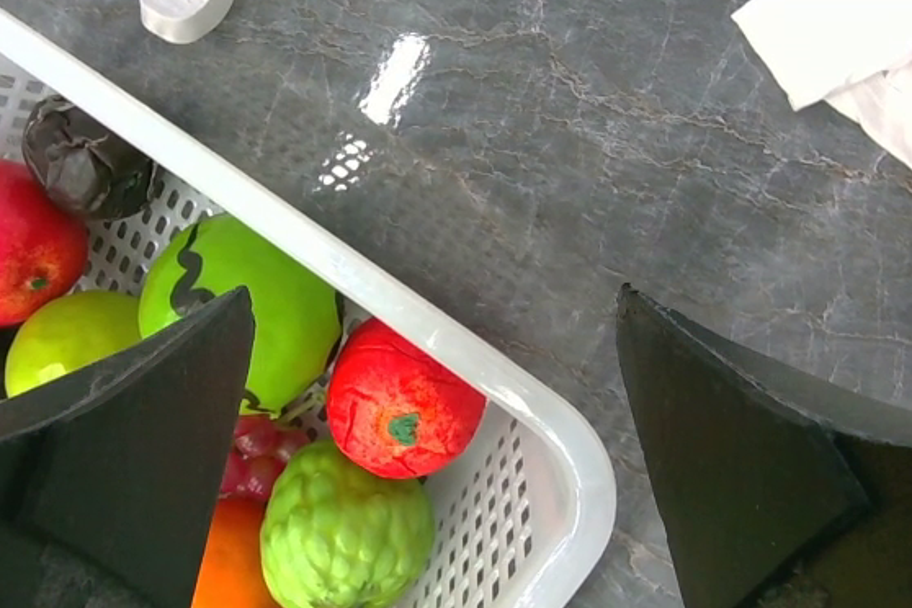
Determine whether the red fruit at (x=4, y=250) is positioned to the right of the gripper in the frame. no
Find the depth of the red fruit at (x=4, y=250). Answer in m. A rough figure will do. about 0.27 m
